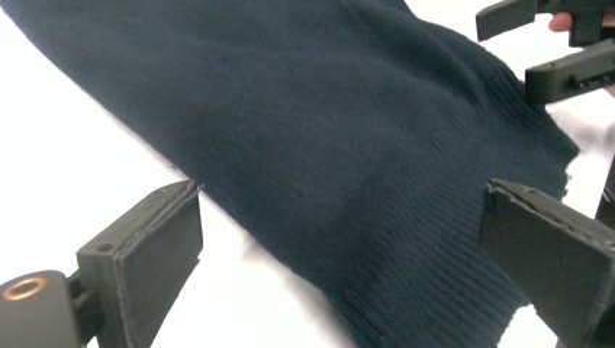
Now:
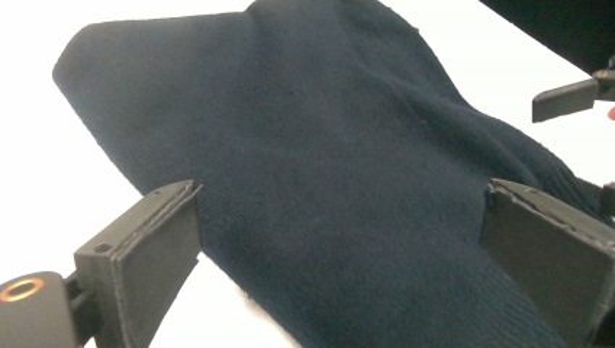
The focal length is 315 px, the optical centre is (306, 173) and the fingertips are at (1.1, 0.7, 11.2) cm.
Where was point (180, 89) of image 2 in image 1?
out of view
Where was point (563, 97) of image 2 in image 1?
[505, 11]
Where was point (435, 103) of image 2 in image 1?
[380, 10]
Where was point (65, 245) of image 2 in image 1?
out of view
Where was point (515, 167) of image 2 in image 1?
[459, 68]
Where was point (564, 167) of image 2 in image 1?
[506, 68]
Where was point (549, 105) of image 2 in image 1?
[491, 19]
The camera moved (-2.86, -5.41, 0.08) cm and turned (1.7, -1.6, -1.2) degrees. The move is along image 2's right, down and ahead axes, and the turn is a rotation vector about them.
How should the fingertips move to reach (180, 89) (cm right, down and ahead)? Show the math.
Same point in image 1: out of view, so can't triangulate
Depth by eye ~ 18.9 cm
Right of the camera = (x - centre x) * depth / focal length = (180 - 306) * 18.9 / 315 = -7.6 cm
Down from the camera = (y - centre y) * depth / focal length = (89 - 173) * 18.9 / 315 = -5.0 cm
Offset = (right, down, depth) - fingertips = (-7.6, -5.0, 18.9) - (1.1, 0.7, 11.2) = (-8.7, -5.7, 7.7) cm
Is that point where the fingertips would close? no
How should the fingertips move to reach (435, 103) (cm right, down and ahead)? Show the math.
Same point in image 1: (380, 10)
Lens distortion: small
Corrected for the turn = (380, 10) rotated by (-1.7, 1.6, 1.2) degrees = (391, 22)
Parallax in y = 22 - 103 = -81 px
Pixels from centre = 22 - 173 = -151 px
Depth = (focal length * move down - pixels from centre * move ahead) / parallax = (315 * (-5.41) - (-151) * 0.08) / (-81) = (-1704.15 - (-12.08)) / (-81) = -1692.07 / (-81) = 20.9 cm
Right of the camera = (x - centre x) * depth / focal length = (435 - 306) * 20.9 / 315 = 8.6 cm
Down from the camera = (y - centre y) * depth / focal length = (103 - 173) * 20.9 / 315 = -4.6 cm
Offset = (right, down, depth) - fingertips = (8.6, -4.6, 20.9) - (1.1, 0.7, 11.2) = (7.5, -5.3, 9.7) cm
Is that point where the fingertips would close? no
